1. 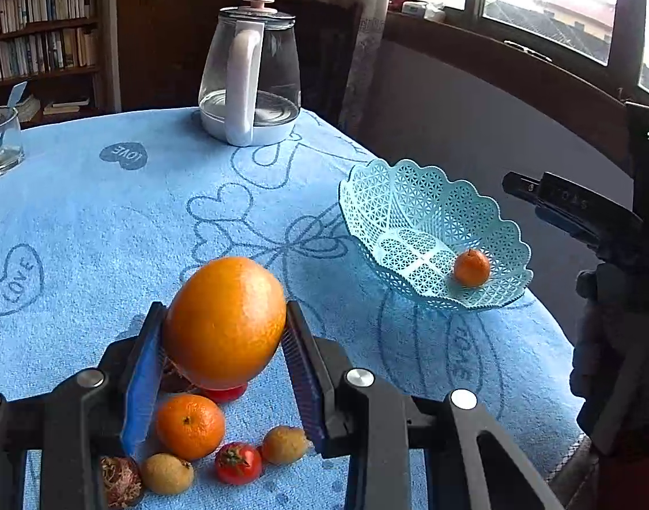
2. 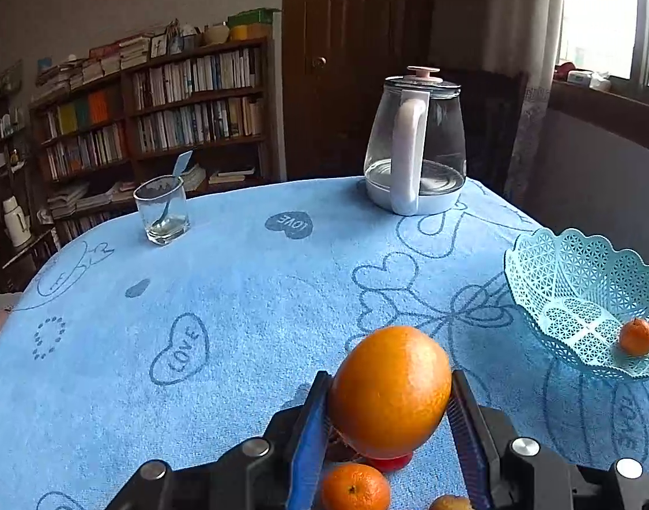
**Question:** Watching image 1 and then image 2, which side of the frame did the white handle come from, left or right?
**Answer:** Left

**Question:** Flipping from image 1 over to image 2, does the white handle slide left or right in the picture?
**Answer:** Right

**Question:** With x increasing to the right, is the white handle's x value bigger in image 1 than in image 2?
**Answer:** No

